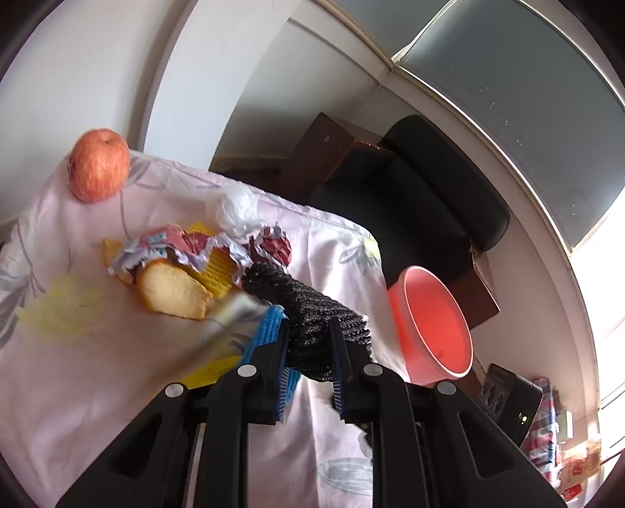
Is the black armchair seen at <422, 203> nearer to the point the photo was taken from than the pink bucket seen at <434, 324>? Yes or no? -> no
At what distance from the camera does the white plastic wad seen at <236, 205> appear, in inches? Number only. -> 9.1
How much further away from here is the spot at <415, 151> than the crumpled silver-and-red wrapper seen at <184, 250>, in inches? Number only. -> 33.9
